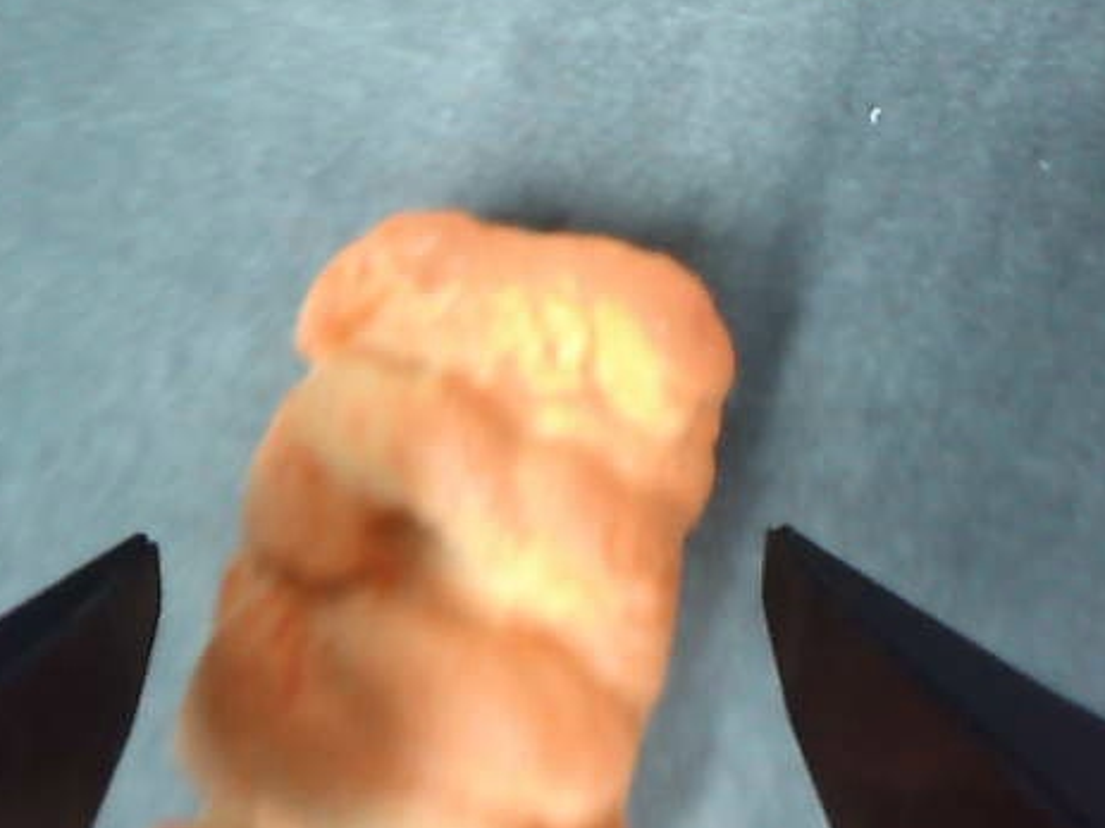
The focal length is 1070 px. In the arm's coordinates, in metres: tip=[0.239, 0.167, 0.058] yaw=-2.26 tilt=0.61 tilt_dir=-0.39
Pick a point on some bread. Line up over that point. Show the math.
Bread: pixel (423, 695)
Going straight down, the gripper lands at: (468, 567)
Error right in the image ≈ -0.003 m
Error up in the image ≈ -0.013 m
Image right, in the arm's axes = (cos(yaw), sin(yaw)) = (cos(-2.26), sin(-2.26)) = (-0.636, -0.772)
Image up, in the arm's axes = (-sin(yaw), cos(yaw)) = (0.772, -0.636)
Move = error right × image right + error up × image up = -0.003 × (-0.636, -0.772) + (-0.013) × (0.772, -0.636) = (-0.008, 0.011) m
Target = tip + move = (0.239, 0.167) + (-0.008, 0.011) = (0.231, 0.178) m
Distance to move = √((-0.008)² + 0.011²) = 0.014 m
Lined up before moving (within 0.02 m)? 0.014 < 0.02, so yes
